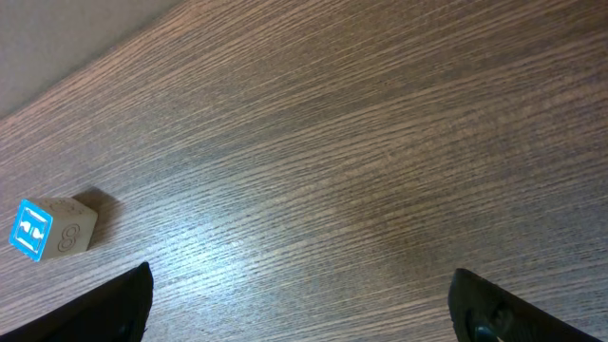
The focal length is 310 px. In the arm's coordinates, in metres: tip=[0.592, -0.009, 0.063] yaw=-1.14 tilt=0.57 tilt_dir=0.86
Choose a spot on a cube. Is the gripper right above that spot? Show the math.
Cube: pixel (53, 226)
Spot straight below the gripper: (336, 247)
Error right in the picture ≈ -0.161 m
Error up in the picture ≈ 0.009 m
Picture right, in the arm's axes = (cos(yaw), sin(yaw)) = (cos(-1.14), sin(-1.14)) = (0.418, -0.909)
Picture up, in the arm's axes = (-sin(yaw), cos(yaw)) = (0.909, 0.418)
Move = error right * picture right + error up * picture up = -0.161 * (0.418, -0.909) + 0.009 * (0.909, 0.418) = (-0.059, 0.150) m
Goal = tip + move = (0.592, -0.009) + (-0.059, 0.150) = (0.533, 0.141) m
Distance to move = sqrt((-0.059)^2 + 0.150^2) = 0.161 m
Lined up (within 0.02 m)? 0.161 >= 0.02, so no
